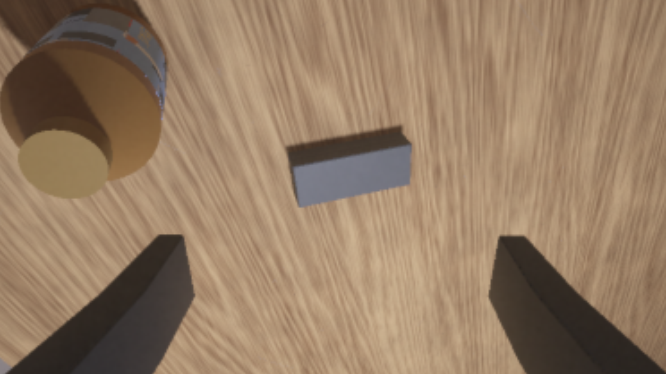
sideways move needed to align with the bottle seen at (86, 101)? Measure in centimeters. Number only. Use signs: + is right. -10.5
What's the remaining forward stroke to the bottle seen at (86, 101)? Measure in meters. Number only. 0.091
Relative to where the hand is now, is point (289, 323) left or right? left
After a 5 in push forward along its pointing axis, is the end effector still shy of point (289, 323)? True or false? True
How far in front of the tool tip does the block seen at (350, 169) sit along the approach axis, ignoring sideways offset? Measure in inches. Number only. 9.3
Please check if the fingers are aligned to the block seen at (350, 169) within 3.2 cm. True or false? False
